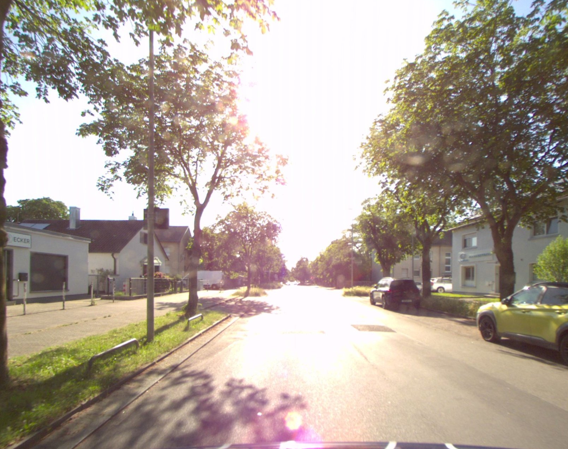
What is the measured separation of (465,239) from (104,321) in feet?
94.8

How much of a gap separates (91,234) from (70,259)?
27.0ft

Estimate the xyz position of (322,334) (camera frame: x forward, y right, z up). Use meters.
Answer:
(8.92, 1.10, -3.20)

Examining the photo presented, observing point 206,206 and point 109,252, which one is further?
point 109,252

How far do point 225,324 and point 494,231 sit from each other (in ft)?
32.6

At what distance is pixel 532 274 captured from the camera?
20951 millimetres

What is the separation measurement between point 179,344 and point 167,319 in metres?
4.30

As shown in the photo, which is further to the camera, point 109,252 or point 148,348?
point 109,252

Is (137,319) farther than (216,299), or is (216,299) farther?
(216,299)

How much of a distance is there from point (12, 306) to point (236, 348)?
12046mm

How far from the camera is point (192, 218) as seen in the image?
14.6 metres

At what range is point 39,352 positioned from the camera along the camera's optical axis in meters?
6.30

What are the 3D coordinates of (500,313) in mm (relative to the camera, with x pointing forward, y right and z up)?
(7673, 5328, -2202)

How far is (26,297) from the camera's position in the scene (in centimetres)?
1425

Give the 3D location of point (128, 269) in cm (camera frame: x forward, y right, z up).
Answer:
(2367, -1163, -342)

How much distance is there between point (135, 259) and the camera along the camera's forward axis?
24.9 meters

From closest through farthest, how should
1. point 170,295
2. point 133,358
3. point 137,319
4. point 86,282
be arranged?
1. point 133,358
2. point 137,319
3. point 86,282
4. point 170,295

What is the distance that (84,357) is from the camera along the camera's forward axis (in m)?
5.71

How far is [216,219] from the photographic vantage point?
2990 centimetres

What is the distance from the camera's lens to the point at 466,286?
27500 millimetres

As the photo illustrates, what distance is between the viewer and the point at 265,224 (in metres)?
29.5

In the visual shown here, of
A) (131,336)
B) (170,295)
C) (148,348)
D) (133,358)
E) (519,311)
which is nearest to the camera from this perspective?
(133,358)

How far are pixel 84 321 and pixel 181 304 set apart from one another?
23.7 feet
